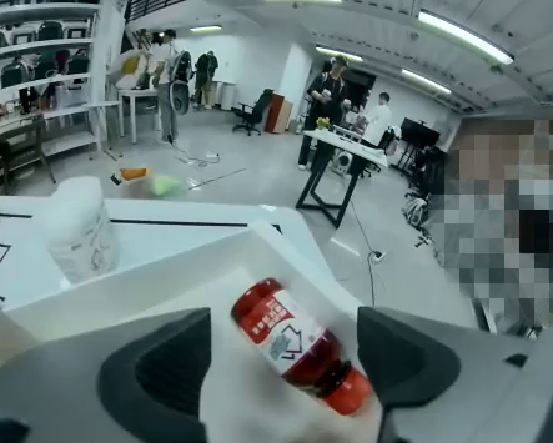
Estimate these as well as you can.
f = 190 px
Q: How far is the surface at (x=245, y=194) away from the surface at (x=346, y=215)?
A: My estimate is 3.8 ft.
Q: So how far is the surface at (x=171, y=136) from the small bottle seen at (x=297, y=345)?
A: It's about 10.6 ft.
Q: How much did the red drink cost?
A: Can't tell from the photo.
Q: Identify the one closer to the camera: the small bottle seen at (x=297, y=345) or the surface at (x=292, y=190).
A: the small bottle seen at (x=297, y=345)
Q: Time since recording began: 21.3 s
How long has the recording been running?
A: It has been running for 21.3 seconds.
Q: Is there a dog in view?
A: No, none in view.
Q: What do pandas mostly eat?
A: Bamboo.
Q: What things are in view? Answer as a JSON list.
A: ["bottle with red cap", "white container", "white tray", "gripper", "tables", "people", "office chair", "shelves", "ceiling lights", "cable"]
